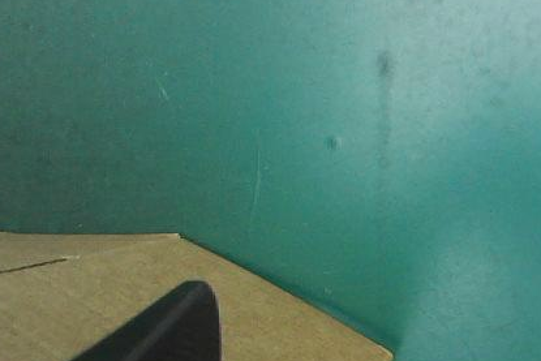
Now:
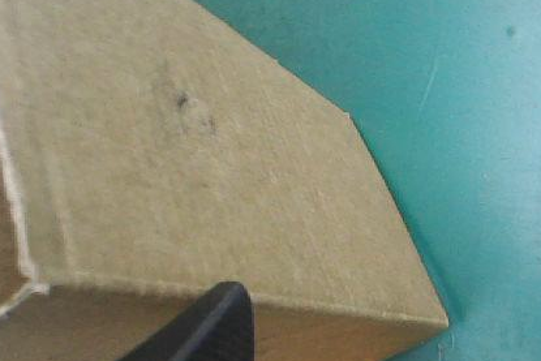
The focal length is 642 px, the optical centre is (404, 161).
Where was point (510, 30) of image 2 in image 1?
[331, 141]
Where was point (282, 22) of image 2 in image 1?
[76, 131]
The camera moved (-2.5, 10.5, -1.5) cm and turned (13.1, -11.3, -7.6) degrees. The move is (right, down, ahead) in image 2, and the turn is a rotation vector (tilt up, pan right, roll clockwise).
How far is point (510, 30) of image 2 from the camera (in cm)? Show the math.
Match in image 1: (331, 141)
Lens distortion: small
Without the rotation = (331, 141) rotated by (-13.1, 11.3, 7.6) degrees = (451, 288)
Shift in y = 288 - 30 = 258 px
Pixels from centre = 288 - 161 = 127 px
Depth = (focal length * move down - pixels from centre * move ahead) / shift = (642 * 10.5 - 127 * (-1.5)) / 258 = (6741 - (-190.5)) / 258 = 6931.5 / 258 = 26.9 cm
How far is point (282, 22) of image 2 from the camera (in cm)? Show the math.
Match in image 1: (76, 131)
Lens distortion: small
Without the rotation = (76, 131) rotated by (-13.1, 11.3, 7.6) degrees = (218, 243)
Shift in y = 243 - 22 = 221 px
Pixels from centre = 243 - 161 = 82 px
Depth = (focal length * move down - pixels from centre * move ahead) / shift = (642 * 10.5 - 82 * (-1.5)) / 221 = (6741 - (-123)) / 221 = 6864 / 221 = 31.1 cm
